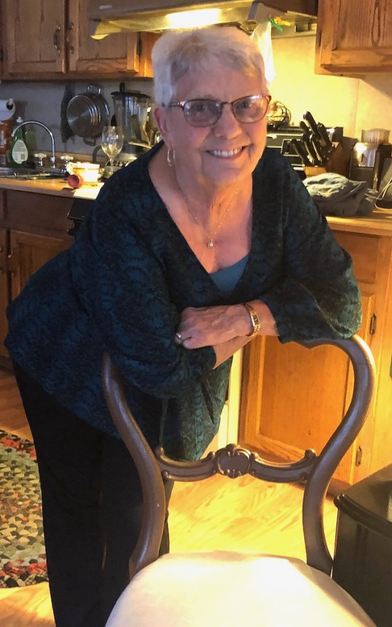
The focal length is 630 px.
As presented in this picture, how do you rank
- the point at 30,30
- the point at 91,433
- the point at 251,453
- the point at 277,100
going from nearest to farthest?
the point at 251,453 → the point at 91,433 → the point at 277,100 → the point at 30,30

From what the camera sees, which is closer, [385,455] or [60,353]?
[60,353]

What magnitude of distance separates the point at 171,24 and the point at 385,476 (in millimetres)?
2072

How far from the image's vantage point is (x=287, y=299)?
1.02m

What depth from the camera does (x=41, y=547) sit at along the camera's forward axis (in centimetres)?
174

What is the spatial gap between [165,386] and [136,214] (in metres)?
0.27

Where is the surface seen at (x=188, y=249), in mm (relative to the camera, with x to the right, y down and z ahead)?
(-12, -105, 1032)

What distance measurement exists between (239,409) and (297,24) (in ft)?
4.69

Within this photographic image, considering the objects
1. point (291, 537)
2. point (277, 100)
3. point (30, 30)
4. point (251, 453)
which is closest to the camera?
point (251, 453)

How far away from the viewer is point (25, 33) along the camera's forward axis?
124 inches

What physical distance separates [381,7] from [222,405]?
55.1 inches

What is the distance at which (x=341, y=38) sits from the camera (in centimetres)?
201

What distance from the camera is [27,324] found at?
3.74ft

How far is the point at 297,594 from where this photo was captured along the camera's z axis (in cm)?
88

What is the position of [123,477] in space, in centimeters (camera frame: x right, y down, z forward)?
(-14, 32, 122)

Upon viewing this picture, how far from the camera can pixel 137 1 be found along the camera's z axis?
237 centimetres

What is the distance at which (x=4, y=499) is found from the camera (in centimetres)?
195

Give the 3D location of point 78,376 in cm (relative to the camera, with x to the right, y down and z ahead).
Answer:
(-21, 11, 112)

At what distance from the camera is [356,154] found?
2250mm

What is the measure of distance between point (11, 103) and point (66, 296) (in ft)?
8.96

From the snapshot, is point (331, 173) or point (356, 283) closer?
point (356, 283)

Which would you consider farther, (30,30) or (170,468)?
(30,30)

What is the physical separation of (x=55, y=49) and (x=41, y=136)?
622 mm
